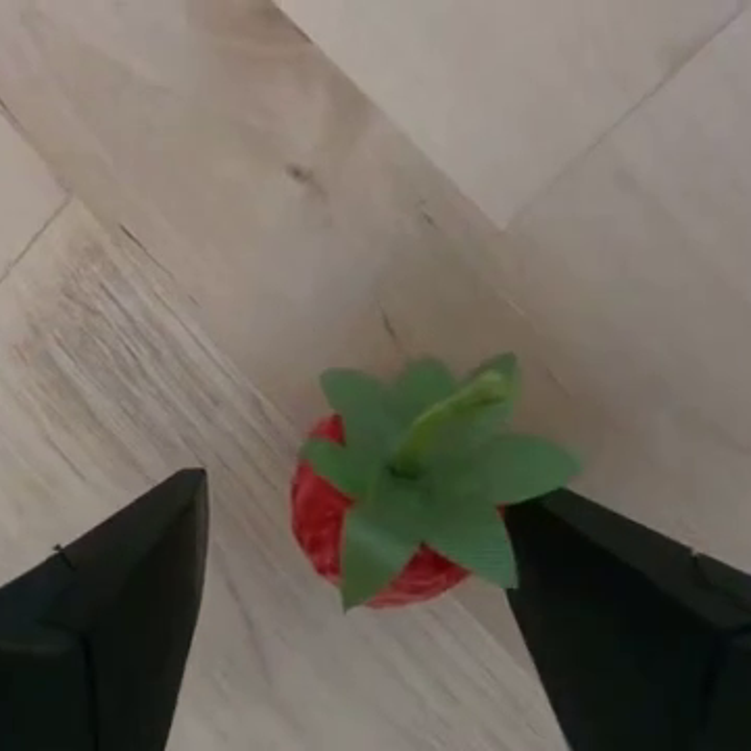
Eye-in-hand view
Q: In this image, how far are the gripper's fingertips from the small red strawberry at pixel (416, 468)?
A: ~0.8 in.
